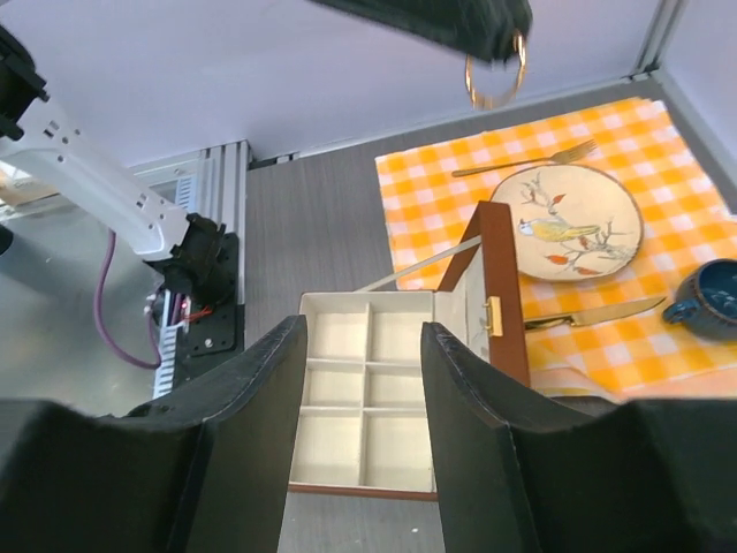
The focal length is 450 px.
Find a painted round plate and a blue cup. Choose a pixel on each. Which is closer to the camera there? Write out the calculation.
Painted round plate: pixel (577, 219), depth ≈ 61.4 cm
Blue cup: pixel (705, 305), depth ≈ 47.7 cm
Depths: 47.7 < 61.4
Closer to the camera: blue cup
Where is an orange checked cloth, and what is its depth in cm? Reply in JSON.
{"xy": [636, 356], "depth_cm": 51.7}
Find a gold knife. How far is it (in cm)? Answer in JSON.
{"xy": [584, 317], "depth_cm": 55.1}
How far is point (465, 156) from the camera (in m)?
0.714
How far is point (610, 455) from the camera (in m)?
0.040
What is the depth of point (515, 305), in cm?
34.8
